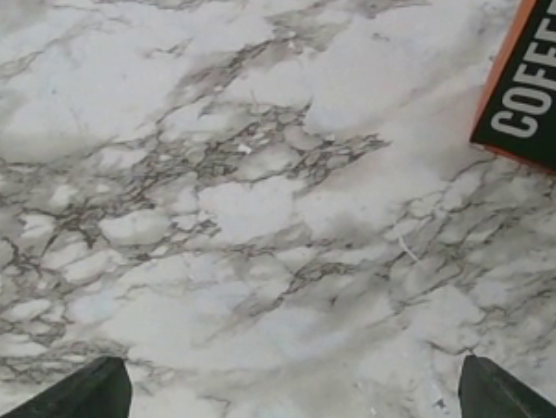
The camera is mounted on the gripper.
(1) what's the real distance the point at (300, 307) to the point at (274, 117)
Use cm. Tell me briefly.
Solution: About 12.9 cm.
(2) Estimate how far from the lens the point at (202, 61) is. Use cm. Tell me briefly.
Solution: Roughly 49.1 cm.
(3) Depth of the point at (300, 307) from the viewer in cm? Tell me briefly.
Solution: It's roughly 41.6 cm from the lens.
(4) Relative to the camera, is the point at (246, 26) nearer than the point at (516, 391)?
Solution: no
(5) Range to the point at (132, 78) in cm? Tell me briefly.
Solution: About 48.2 cm.
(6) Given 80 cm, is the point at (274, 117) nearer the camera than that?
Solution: yes
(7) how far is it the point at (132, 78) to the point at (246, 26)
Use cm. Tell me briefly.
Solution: Close to 8.5 cm.
